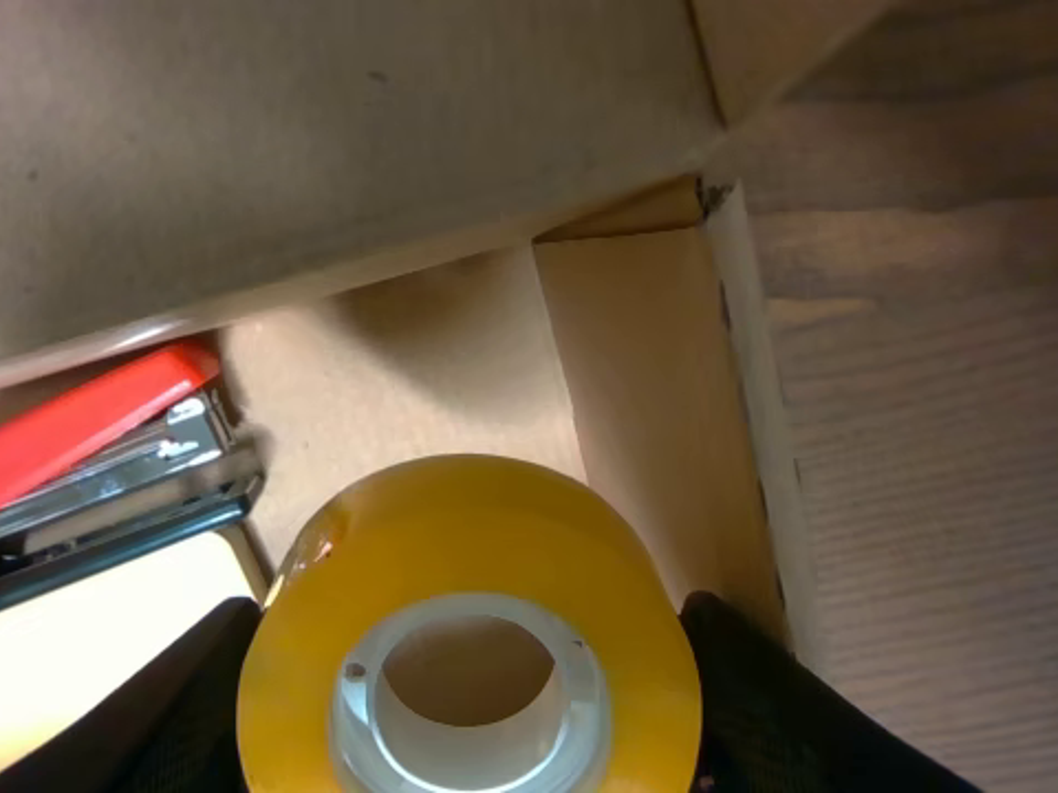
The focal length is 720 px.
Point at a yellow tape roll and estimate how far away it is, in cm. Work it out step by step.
Position in the image: (461, 538)
Edge pixels: (263, 624), (677, 624)
Span in the image = 677 - 263 = 414 px
Physical span ≈ 4.3 cm
Distance = focal length × physical span / span in the image = 720 × 4.3 / 414 = 7.5 cm
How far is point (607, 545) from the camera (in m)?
0.075
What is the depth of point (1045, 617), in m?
0.191
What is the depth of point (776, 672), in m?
0.073
